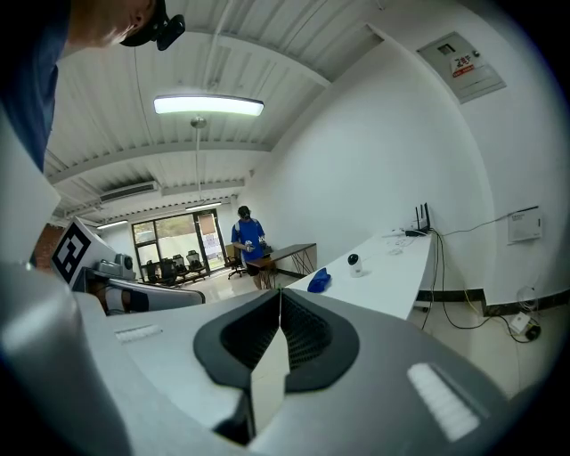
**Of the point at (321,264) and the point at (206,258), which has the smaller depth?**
The point at (321,264).

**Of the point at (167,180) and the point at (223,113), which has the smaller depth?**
The point at (223,113).

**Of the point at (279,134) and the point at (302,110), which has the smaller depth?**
The point at (302,110).

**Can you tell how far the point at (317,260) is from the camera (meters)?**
Approximately 2.00 m.

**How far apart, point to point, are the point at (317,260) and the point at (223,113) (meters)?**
Approximately 2.52 m.

